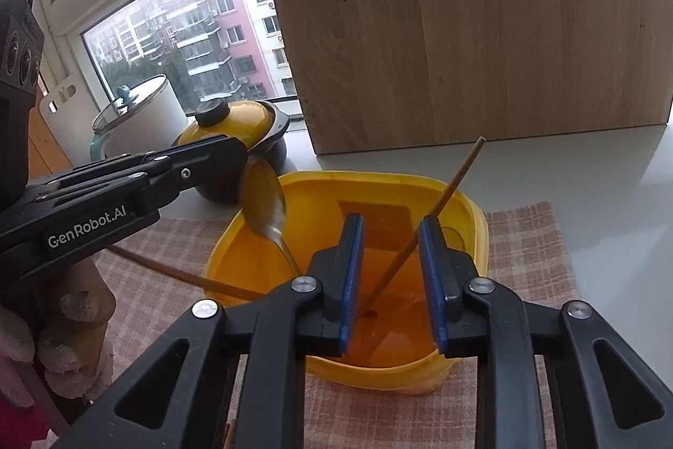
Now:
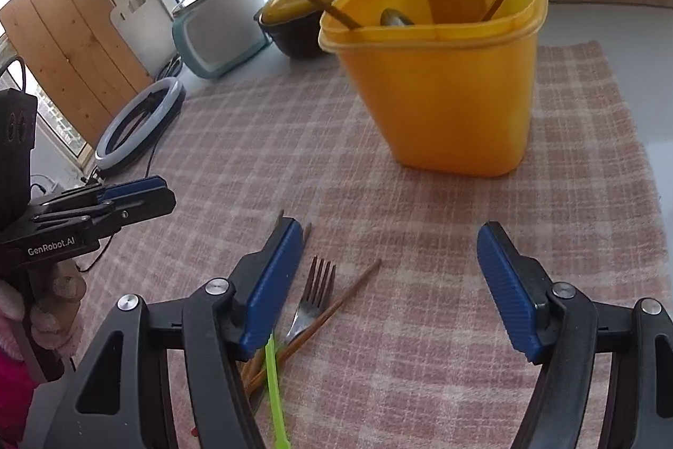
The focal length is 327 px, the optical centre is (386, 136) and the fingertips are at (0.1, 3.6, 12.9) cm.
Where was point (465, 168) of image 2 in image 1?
[387, 386]
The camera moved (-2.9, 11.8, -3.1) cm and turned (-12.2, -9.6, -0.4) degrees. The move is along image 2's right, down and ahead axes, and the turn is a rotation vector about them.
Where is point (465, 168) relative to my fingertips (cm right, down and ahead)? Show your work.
Match in image 1: (387, 386)
Lens distortion: too large to triangulate
Depth: about 24.9 cm
Right of the camera = (x - centre x) * depth / focal length = (465 - 386) * 24.9 / 327 = 6.0 cm
Down from the camera = (y - centre y) * depth / focal length = (168 - 136) * 24.9 / 327 = 2.4 cm
Offset = (right, down, depth) - fingertips = (6.0, 2.4, 24.9) - (0.1, 3.6, 12.9) = (5.9, -1.2, 12.0) cm
Between the fingers? no
